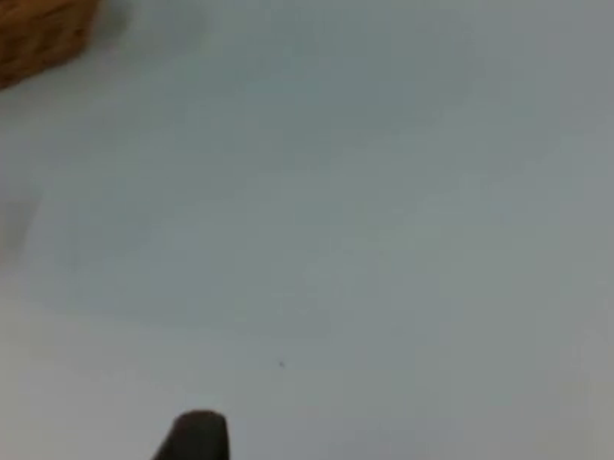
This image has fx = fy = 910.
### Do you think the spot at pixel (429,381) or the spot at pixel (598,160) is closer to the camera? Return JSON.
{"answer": "spot at pixel (429,381)"}

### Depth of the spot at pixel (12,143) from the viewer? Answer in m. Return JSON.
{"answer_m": 0.537}

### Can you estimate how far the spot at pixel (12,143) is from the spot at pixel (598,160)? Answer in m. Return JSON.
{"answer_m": 0.342}

